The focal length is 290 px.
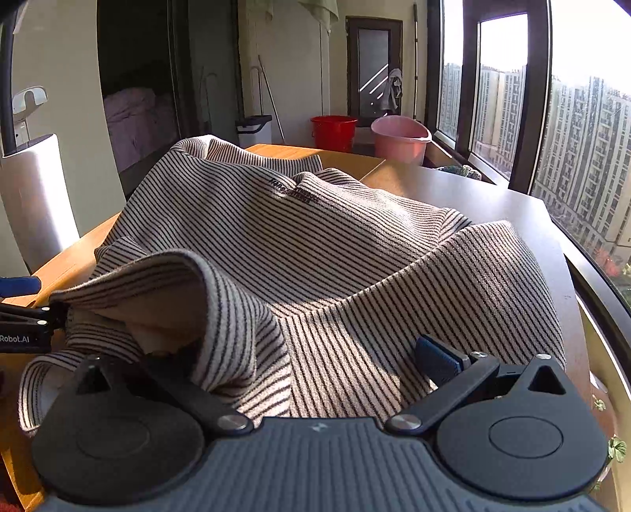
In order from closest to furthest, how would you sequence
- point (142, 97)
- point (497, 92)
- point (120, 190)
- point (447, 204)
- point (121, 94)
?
point (447, 204)
point (120, 190)
point (497, 92)
point (121, 94)
point (142, 97)

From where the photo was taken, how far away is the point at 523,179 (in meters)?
0.983

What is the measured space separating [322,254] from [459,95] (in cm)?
202.5

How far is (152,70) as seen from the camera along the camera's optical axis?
4.773 feet

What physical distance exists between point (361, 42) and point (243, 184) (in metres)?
2.325

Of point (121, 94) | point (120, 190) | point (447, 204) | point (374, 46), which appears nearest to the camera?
point (447, 204)

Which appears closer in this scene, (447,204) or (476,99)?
(447,204)

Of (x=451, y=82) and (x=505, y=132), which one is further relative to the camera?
(x=451, y=82)

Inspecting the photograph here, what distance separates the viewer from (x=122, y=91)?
1.299m

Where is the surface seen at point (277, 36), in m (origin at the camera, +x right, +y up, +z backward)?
(-0.321, 1.733, -1.681)

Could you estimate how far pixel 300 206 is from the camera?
19.1 centimetres

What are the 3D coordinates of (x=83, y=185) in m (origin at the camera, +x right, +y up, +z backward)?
(-0.676, 0.239, -0.618)

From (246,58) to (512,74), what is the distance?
6.042ft

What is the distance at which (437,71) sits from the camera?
1.775 meters

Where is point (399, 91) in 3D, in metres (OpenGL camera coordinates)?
(0.628, 1.403, -1.974)

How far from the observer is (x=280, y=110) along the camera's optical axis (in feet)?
6.668

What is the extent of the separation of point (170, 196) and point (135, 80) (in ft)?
6.545

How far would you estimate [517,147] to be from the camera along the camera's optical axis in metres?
0.950

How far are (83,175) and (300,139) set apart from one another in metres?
1.825

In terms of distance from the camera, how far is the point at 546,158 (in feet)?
2.814

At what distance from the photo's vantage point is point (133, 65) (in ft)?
4.224

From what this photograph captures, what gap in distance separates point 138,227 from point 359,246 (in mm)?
157

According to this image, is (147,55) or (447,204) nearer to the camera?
(447,204)
